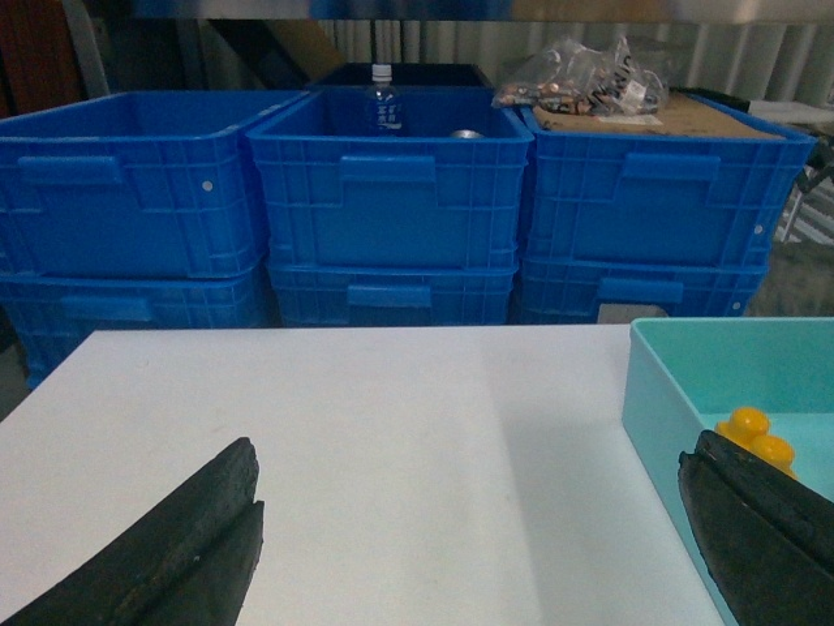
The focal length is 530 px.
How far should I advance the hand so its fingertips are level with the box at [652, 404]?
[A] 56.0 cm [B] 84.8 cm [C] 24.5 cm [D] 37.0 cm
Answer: C
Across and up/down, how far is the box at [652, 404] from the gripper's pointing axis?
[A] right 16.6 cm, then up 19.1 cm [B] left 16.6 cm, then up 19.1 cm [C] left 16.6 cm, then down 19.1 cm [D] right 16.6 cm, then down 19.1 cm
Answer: D
